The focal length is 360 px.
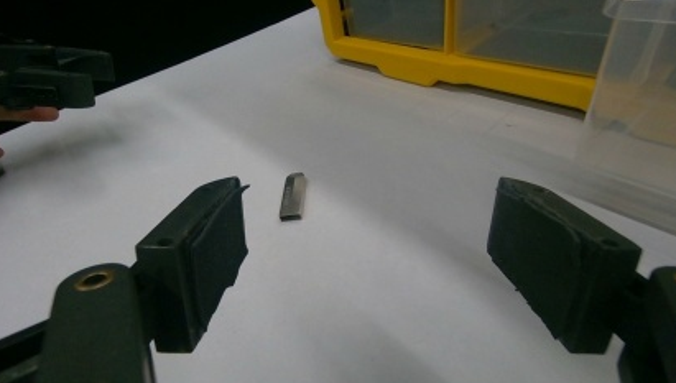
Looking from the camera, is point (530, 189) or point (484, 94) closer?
point (530, 189)

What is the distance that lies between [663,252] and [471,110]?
140mm

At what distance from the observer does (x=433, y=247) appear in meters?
0.167

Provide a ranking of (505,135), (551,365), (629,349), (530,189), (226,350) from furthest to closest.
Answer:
(505,135) → (226,350) → (551,365) → (530,189) → (629,349)

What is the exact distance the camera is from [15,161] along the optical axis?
31.1 centimetres

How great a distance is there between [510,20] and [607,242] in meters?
0.209

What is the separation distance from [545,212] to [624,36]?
3.17 inches

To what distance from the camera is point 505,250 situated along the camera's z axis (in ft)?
0.312

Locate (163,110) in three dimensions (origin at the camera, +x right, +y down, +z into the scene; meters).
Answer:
(-0.168, -0.078, 0.343)

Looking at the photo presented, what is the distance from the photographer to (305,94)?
1.044 feet

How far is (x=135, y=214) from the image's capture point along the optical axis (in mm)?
225

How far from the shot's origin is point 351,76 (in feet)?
1.091

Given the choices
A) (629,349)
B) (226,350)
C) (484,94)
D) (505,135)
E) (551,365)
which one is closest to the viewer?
(629,349)

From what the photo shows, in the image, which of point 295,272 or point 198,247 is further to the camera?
point 295,272

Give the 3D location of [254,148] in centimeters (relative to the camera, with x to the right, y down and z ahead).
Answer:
(-6.2, -3.1, 26.2)

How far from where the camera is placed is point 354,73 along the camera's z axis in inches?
13.22

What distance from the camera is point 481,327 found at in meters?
0.134

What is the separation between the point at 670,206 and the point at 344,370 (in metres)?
0.163

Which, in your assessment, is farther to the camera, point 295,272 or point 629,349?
point 295,272

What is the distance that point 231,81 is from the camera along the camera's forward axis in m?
0.374

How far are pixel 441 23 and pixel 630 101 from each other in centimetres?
16.6

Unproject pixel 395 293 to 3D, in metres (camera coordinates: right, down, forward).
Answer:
(0.024, 0.043, 0.152)

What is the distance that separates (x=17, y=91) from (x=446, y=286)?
0.285m
